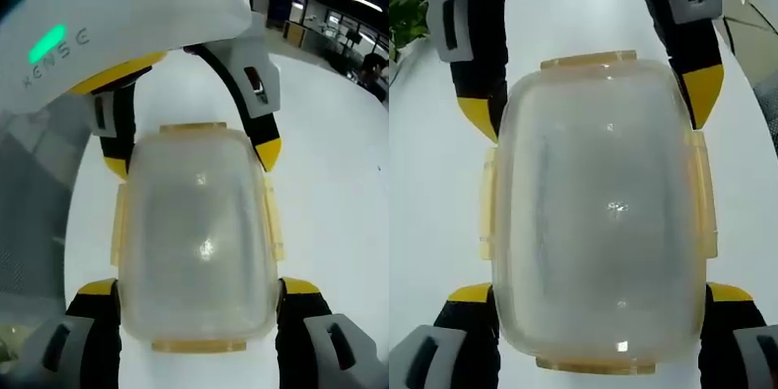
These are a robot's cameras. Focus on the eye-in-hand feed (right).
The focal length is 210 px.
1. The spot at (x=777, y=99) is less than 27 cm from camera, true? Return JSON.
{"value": true}
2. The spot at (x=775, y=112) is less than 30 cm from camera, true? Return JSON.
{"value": true}
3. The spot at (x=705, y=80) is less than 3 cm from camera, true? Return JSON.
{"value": false}
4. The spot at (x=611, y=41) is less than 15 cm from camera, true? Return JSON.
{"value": false}
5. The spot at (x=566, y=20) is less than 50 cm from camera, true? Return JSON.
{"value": true}
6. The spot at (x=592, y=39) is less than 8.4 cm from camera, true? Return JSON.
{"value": false}
